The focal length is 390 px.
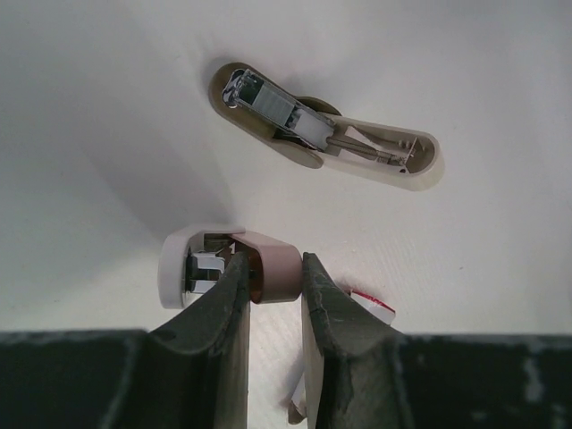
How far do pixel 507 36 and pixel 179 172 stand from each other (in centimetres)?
24.4

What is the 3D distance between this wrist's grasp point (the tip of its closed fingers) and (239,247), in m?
0.024

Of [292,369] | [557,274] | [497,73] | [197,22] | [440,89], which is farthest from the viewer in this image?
[557,274]

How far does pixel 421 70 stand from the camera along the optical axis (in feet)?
0.783

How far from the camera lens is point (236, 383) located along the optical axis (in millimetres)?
99

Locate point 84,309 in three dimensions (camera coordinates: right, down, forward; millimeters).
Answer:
(-91, 43, 171)

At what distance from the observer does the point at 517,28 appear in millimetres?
272

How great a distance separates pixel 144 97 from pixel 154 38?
27 mm

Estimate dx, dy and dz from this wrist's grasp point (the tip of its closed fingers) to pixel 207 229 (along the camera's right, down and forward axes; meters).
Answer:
(-0.033, -0.012, 0.032)

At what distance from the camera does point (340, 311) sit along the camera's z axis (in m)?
0.089

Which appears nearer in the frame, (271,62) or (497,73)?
(271,62)

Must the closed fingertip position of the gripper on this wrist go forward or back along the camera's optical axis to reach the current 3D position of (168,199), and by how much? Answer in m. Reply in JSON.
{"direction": "forward", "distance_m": 0.033}

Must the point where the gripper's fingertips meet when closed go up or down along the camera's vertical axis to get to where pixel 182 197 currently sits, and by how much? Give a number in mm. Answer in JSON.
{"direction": "up", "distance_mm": 27}

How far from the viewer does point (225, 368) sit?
83 mm

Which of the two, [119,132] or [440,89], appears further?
[440,89]

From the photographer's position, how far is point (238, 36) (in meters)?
0.190

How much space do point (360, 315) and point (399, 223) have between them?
16.4 cm

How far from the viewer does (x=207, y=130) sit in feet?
0.617

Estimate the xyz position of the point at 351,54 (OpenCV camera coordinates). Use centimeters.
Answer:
(3.7, -9.0, 21.8)

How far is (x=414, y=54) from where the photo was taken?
0.773 feet

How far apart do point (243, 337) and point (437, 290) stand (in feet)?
0.595

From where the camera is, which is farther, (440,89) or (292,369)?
(440,89)

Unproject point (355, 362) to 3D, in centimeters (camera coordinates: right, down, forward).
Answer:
(0.9, 2.0, 5.2)

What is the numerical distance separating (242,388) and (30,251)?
0.111m

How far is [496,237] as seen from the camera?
27.8 centimetres

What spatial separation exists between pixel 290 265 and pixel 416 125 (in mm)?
147

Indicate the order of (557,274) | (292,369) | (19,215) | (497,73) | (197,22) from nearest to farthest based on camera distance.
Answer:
(19,215), (197,22), (292,369), (497,73), (557,274)
